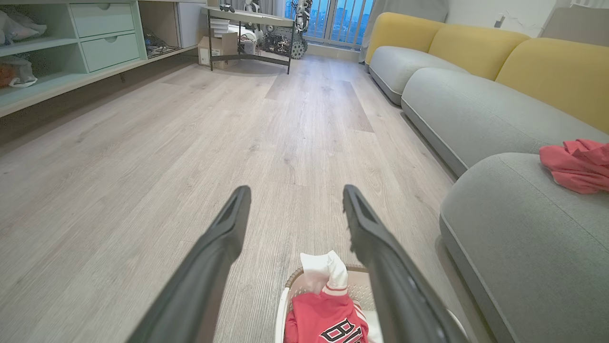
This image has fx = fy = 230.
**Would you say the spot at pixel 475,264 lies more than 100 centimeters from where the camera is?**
no

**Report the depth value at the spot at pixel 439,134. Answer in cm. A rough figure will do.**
It's roughly 118 centimeters from the lens.

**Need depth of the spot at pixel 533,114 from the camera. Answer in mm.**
884 millimeters from the camera.

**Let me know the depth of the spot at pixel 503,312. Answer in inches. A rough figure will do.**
Around 17 inches.

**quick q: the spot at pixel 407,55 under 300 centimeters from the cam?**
yes

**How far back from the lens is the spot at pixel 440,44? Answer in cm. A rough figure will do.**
About 235 centimeters from the camera.

